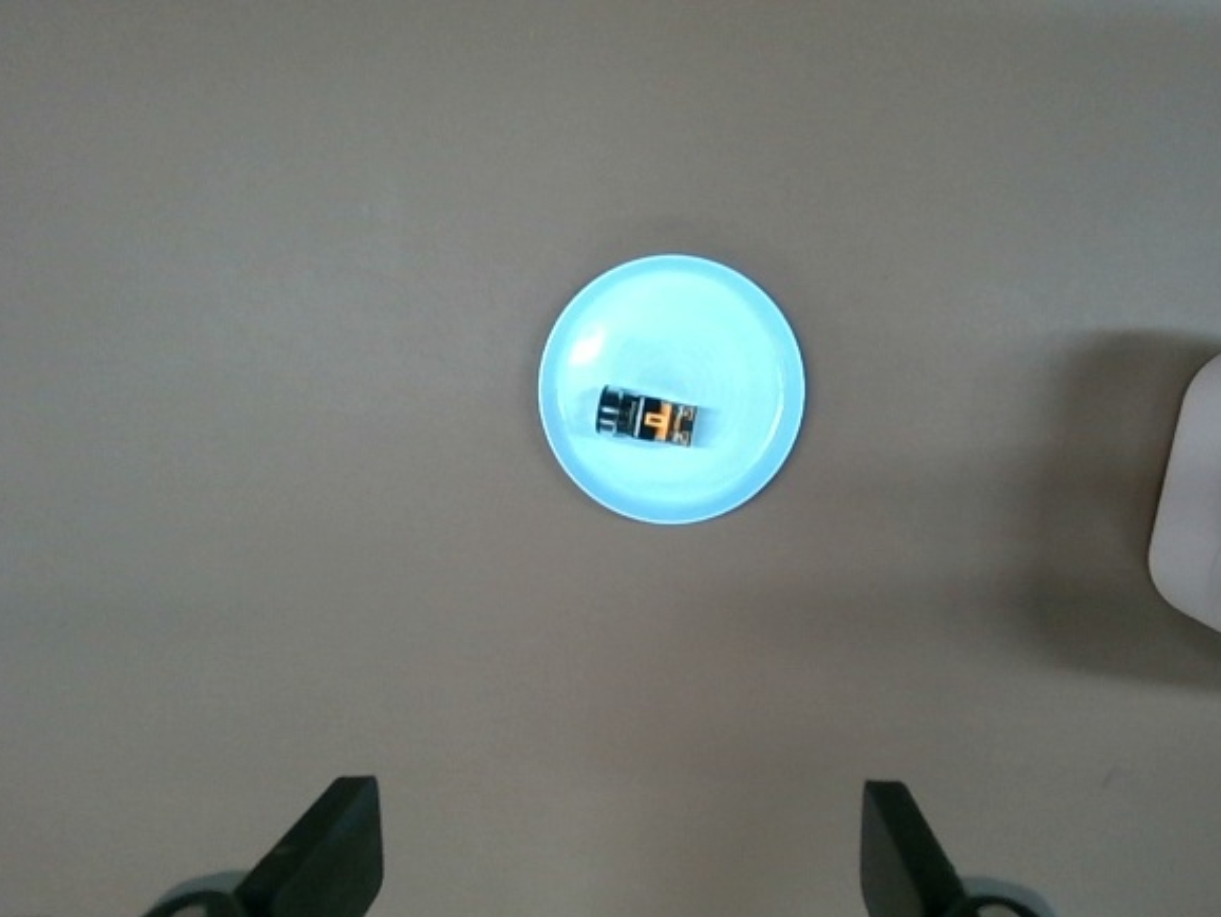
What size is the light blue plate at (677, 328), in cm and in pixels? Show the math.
Real size: about 18.5 cm
Edges: (671, 256), (671, 522)
Size in the image = 522 - 256 = 266 px
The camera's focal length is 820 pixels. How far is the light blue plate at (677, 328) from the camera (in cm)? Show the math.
Distance = focal length * real size / size in the image = 820 * 18.5 / 266 = 57.0 cm
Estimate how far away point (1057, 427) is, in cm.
59.4
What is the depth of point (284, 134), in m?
0.563
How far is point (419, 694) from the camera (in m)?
0.622
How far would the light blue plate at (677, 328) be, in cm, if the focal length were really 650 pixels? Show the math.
Distance = focal length * real size / size in the image = 650 * 18.5 / 266 = 45.2 cm
